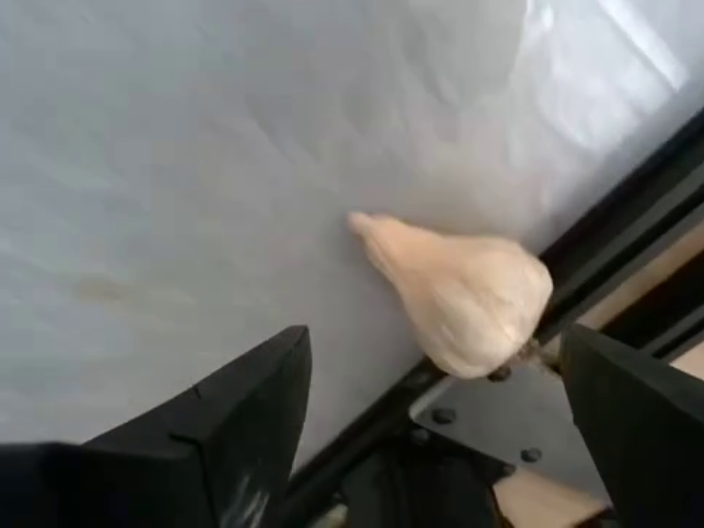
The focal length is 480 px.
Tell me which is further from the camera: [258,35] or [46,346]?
[46,346]

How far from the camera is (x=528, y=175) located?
159 millimetres

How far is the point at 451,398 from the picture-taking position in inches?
7.42

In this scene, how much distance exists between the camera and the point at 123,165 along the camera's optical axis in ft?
0.498

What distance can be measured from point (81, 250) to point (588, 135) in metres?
0.172

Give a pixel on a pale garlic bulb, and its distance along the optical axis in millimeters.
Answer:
(467,299), 131 millimeters

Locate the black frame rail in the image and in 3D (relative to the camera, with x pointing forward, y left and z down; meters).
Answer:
(679, 220), at (0.147, -0.106, -0.014)

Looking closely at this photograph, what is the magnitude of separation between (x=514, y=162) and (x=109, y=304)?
151 mm

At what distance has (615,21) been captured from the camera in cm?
13.2

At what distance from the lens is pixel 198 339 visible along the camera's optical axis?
0.634ft

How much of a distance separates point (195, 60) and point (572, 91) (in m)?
0.111

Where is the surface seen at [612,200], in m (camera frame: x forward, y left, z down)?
(0.158, -0.089, -0.022)

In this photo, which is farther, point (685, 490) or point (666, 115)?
point (666, 115)

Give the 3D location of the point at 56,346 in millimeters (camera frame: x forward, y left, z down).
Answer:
(191, 111, 31)

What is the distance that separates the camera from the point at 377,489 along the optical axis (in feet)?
0.590

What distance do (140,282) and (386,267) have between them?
89mm

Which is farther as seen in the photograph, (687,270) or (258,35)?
(687,270)

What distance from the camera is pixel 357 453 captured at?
19.5cm

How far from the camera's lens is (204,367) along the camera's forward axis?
0.663ft
